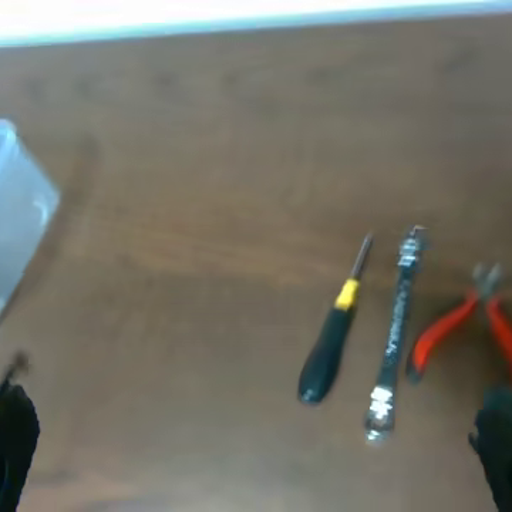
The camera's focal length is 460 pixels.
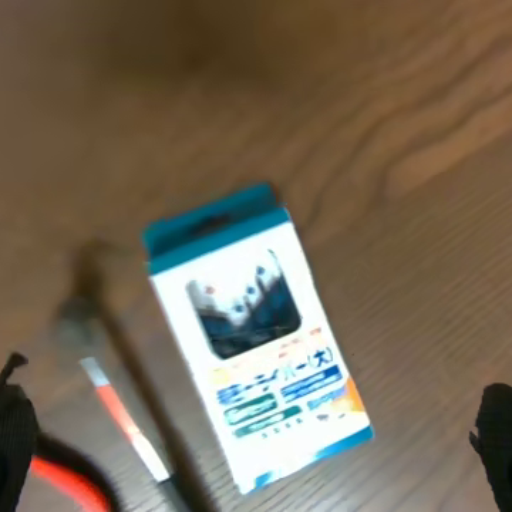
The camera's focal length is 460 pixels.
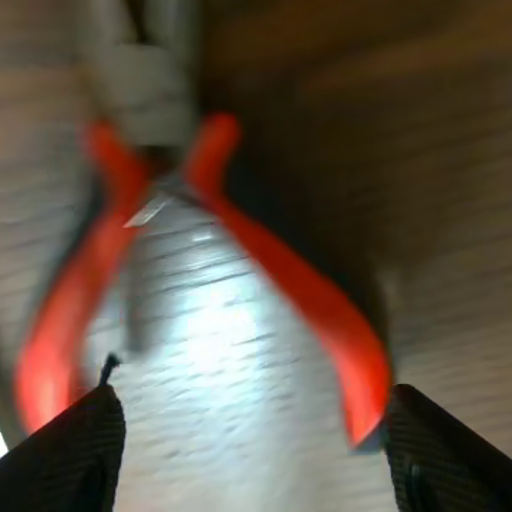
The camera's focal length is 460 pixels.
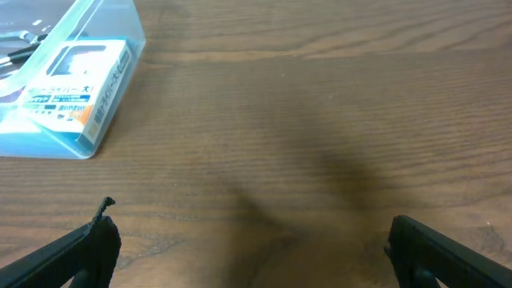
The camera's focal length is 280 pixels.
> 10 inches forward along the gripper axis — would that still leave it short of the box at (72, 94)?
no
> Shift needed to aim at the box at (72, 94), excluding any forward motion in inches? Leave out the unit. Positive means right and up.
(-6.2, 0.1)
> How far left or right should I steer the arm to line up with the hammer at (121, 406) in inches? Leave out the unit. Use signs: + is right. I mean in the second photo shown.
-2.8
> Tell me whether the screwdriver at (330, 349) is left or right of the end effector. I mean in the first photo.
right
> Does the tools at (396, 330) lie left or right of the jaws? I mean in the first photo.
right
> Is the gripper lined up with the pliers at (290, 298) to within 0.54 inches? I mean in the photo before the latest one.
no
